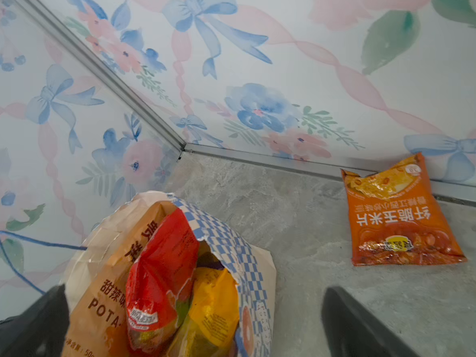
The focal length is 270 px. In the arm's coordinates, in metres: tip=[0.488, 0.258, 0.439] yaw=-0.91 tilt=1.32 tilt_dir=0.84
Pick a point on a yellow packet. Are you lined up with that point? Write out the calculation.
Yellow packet: at (206, 307)
Going straight down, the gripper lands: below the picture
Error right in the picture ≈ -0.135 m
Error up in the picture ≈ 0.077 m
Picture right, in the arm's axes = (cos(yaw), sin(yaw)) = (cos(-0.91), sin(-0.91)) = (0.614, -0.790)
Picture up, in the arm's axes = (-sin(yaw), cos(yaw)) = (0.790, 0.614)
Move = error right × picture right + error up × picture up = -0.135 × (0.614, -0.790) + 0.077 × (0.790, 0.614) = (-0.022, 0.154) m
Goal = tip + move = (0.488, 0.258) + (-0.022, 0.154) = (0.466, 0.412) m
Length of the move = √((-0.022)² + 0.154²) = 0.156 m
Lined up (within 0.02 m)? 0.156 ≥ 0.02, so no
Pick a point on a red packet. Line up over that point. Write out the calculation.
Red packet: at (161, 273)
Going straight down, the gripper lands: below the picture
Error right in the picture ≈ -0.175 m
Error up in the picture ≈ 0.109 m
Picture right, in the arm's axes = (cos(yaw), sin(yaw)) = (cos(-0.91), sin(-0.91)) = (0.614, -0.790)
Picture up, in the arm's axes = (-sin(yaw), cos(yaw)) = (0.790, 0.614)
Move = error right × picture right + error up × picture up = -0.175 × (0.614, -0.790) + 0.109 × (0.790, 0.614) = (-0.021, 0.205) m
Goal = tip + move = (0.488, 0.258) + (-0.021, 0.205) = (0.467, 0.463) m
Length of the move = √((-0.021)² + 0.205²) = 0.206 m
Lined up before the move (within 0.02 m)? 0.206 ≥ 0.02, so no
